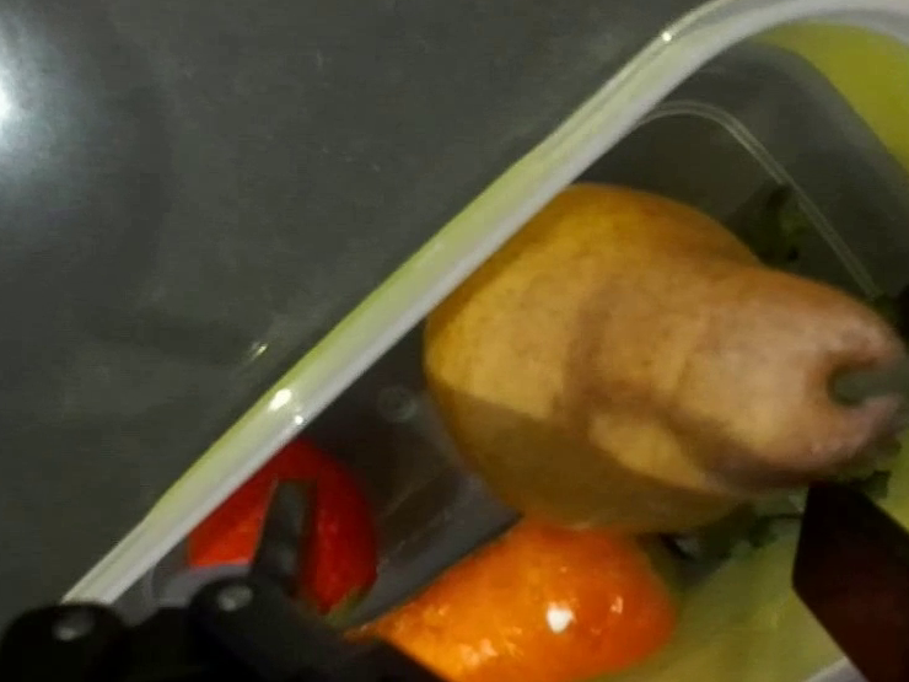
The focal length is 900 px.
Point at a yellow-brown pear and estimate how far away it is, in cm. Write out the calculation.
Location: (633, 355)
Opposite edges: (467, 281), (816, 477)
Size in the image = sqrt((816 - 467)**2 + (477 - 281)**2) = 400 px
Actual size ~ 6.7 cm
Depth = focal length * actual size / size in the image = 900 * 6.7 / 400 = 15.1 cm
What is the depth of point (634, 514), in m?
0.161
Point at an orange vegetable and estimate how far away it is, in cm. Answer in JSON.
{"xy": [546, 613], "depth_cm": 18.7}
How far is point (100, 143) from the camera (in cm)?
20.0
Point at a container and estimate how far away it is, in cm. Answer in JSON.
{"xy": [823, 82], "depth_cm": 18.1}
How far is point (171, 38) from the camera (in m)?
0.190
